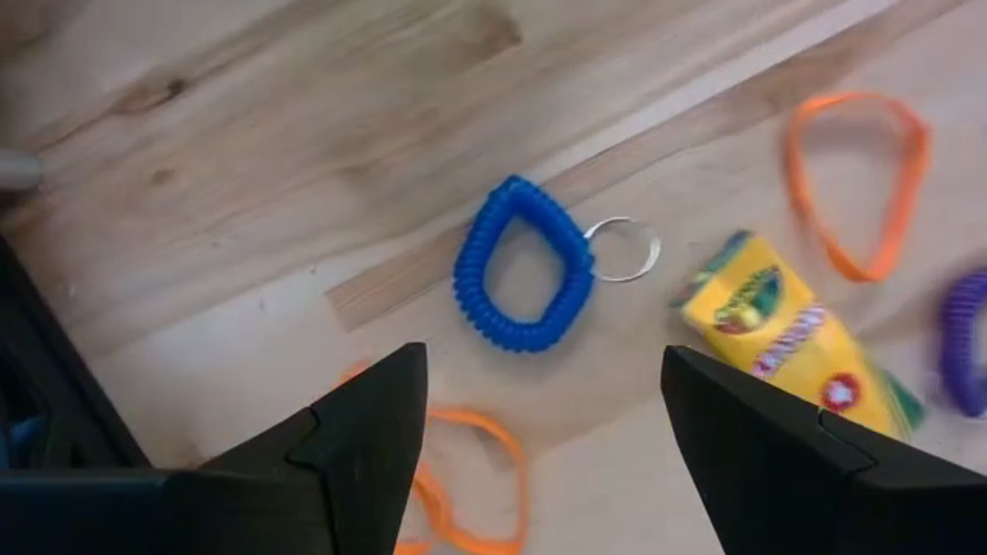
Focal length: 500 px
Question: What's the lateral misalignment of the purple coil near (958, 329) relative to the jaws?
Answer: 0.157 m to the right.

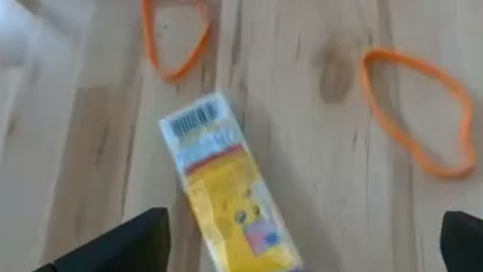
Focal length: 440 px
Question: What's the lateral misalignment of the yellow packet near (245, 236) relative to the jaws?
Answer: 0.019 m to the left.

